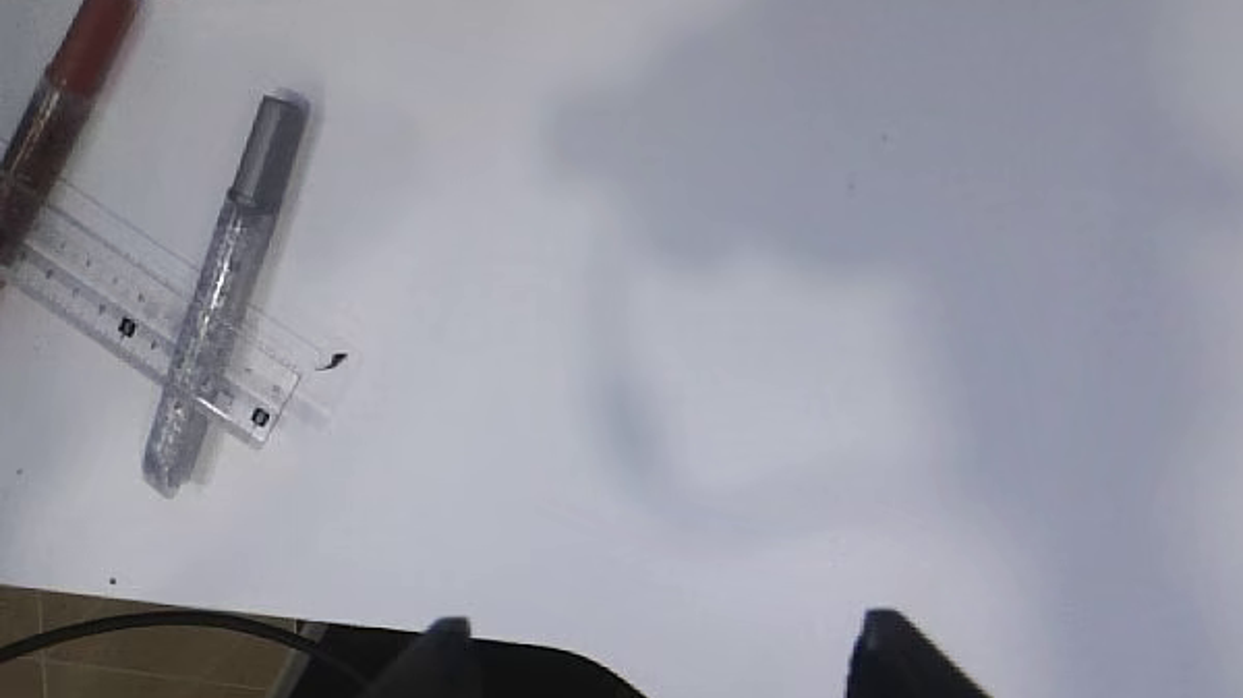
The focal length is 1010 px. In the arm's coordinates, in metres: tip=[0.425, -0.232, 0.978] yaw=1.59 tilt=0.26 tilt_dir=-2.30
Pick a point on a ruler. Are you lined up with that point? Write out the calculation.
Ruler: at (85, 262)
Spot straight below the gripper: (767, 362)
Error right in the image: about -0.215 m
Error up in the image: about 0.025 m
Image right, in the arm's axes = (cos(yaw), sin(yaw)) = (cos(1.59), sin(1.59)) = (-0.019, 1.000)
Image up, in the arm's axes = (-sin(yaw), cos(yaw)) = (-1.000, -0.019)
Move = error right * image right + error up * image up = -0.215 * (-0.019, 1.000) + 0.025 * (-1.000, -0.019) = (-0.021, -0.215) m
Target = tip + move = (0.425, -0.232) + (-0.021, -0.215) = (0.404, -0.447) m
Length of the move = sqrt((-0.021)^2 + (-0.215)^2) = 0.216 m
Lined up (within 0.02 m)? 0.216 >= 0.02, so no
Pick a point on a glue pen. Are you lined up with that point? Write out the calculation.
Glue pen: at (251, 208)
Spot straight below the gripper: (767, 362)
Error right in the image: about -0.153 m
Error up in the image: about 0.043 m
Image right, in the arm's axes = (cos(yaw), sin(yaw)) = (cos(1.59), sin(1.59)) = (-0.019, 1.000)
Image up, in the arm's axes = (-sin(yaw), cos(yaw)) = (-1.000, -0.019)
Move = error right * image right + error up * image up = -0.153 * (-0.019, 1.000) + 0.043 * (-1.000, -0.019) = (-0.040, -0.154) m
Target = tip + move = (0.425, -0.232) + (-0.040, -0.154) = (0.385, -0.386) m
Length of the move = sqrt((-0.040)^2 + (-0.154)^2) = 0.159 m
Lined up (within 0.02 m)? 0.159 >= 0.02, so no
